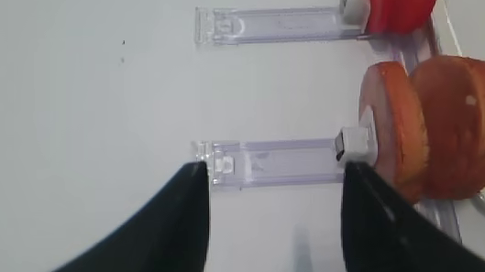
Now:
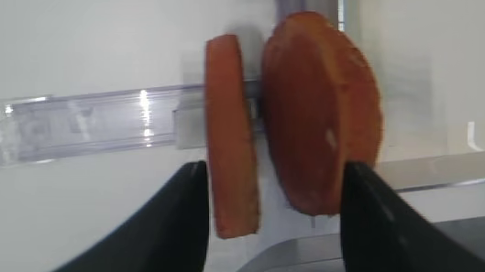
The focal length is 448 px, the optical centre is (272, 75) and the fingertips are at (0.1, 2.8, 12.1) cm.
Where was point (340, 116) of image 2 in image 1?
[474, 81]
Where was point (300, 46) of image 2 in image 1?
[433, 67]
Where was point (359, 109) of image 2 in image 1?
out of view
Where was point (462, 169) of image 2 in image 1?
out of view
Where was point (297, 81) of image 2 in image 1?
[433, 92]
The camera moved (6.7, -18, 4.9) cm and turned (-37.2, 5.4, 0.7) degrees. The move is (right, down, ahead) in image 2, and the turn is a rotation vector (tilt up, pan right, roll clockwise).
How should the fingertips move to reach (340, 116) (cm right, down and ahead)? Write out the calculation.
Match in image 1: (474, 81)
Lens distortion: small
Corrected for the turn = (474, 81) rotated by (37.2, -5.4, -0.7) degrees = (463, -251)
Shift in y = -251 - 116 = -367 px
Pixels from centre = -251 - 75 = -326 px
Depth = (focal length * move down - pixels from centre * move ahead) / shift = (448 * (-18) - (-326) * 4.9) / (-367) = (-8064 - (-1597.4)) / (-367) = -6466.6 / (-367) = 17.6 cm
Right of the camera = (x - centre x) * depth / focal length = (340 - 272) * 17.6 / 448 = 2.7 cm
Down from the camera = (y - centre y) * depth / focal length = (116 - 75) * 17.6 / 448 = 1.6 cm
From the fingertips = (right, down, depth) - fingertips = (2.7, 1.6, 17.6) - (0.1, 2.8, 12.1) = (2.6, -1.2, 5.5) cm
Would closing now pinch that exact spot? no
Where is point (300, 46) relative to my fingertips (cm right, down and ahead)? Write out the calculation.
Match in image 1: (433, 67)
Lens distortion: small
Corrected for the turn = (433, 67) rotated by (37.2, -5.4, -0.7) degrees = (419, -274)
Shift in y = -274 - 46 = -320 px
Pixels from centre = -274 - 75 = -349 px
Depth = (focal length * move down - pixels from centre * move ahead) / shift = (448 * (-18) - (-349) * 4.9) / (-320) = (-8064 - (-1710.1)) / (-320) = -6353.9 / (-320) = 19.9 cm
Right of the camera = (x - centre x) * depth / focal length = (300 - 272) * 19.9 / 448 = 1.2 cm
Down from the camera = (y - centre y) * depth / focal length = (46 - 75) * 19.9 / 448 = -1.3 cm
From the fingertips = (right, down, depth) - fingertips = (1.2, -1.3, 19.9) - (0.1, 2.8, 12.1) = (1.1, -4.1, 7.8) cm
Would closing now pinch that exact spot? no
